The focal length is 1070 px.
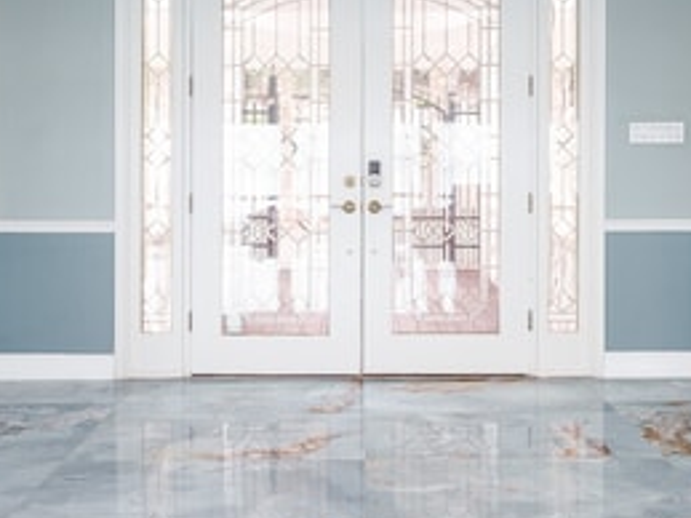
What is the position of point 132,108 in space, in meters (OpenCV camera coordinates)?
(-1.07, -0.76, 5.37)

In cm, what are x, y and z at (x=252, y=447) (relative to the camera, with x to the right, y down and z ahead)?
(-36, 73, 429)

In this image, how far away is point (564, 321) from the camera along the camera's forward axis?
5506 mm

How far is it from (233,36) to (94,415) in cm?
196

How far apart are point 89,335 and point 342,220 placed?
1.40 metres

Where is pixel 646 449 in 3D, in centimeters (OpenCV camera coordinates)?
(117, 73, 421)

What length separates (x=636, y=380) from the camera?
5.41m

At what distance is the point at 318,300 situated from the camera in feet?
18.0

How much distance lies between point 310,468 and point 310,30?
2330mm

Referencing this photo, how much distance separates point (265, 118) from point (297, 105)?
17 cm

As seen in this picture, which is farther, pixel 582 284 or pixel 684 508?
pixel 582 284

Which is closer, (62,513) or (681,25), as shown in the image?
(62,513)

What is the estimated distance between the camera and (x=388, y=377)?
5463mm

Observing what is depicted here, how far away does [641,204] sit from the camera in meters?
5.38

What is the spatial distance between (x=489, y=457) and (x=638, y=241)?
1800 mm

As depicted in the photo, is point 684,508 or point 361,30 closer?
point 684,508

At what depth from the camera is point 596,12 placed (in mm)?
5292

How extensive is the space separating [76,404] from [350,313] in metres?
1.40

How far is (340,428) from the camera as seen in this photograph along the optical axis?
4.54m

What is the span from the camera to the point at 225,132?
5.38 metres

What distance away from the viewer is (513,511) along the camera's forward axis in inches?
139
